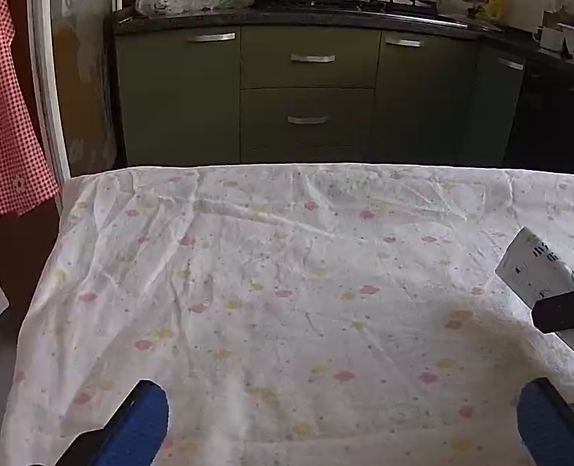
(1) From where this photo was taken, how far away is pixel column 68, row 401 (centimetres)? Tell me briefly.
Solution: The estimated depth of pixel column 68, row 401 from the camera is 17.4 cm.
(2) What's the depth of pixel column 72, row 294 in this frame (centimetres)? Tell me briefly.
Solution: Seen from the camera, pixel column 72, row 294 lies at a depth of 23.7 cm.
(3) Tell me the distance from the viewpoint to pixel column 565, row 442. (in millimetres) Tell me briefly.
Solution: The distance from the camera to pixel column 565, row 442 is 71 mm.
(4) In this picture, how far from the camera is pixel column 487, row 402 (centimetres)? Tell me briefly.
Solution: The distance between the lens and pixel column 487, row 402 is 17.8 cm.
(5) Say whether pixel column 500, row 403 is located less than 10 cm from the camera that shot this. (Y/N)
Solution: N
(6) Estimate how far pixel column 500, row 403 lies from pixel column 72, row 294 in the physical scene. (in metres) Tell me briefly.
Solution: Between pixel column 72, row 294 and pixel column 500, row 403, the distance is 0.243 m.
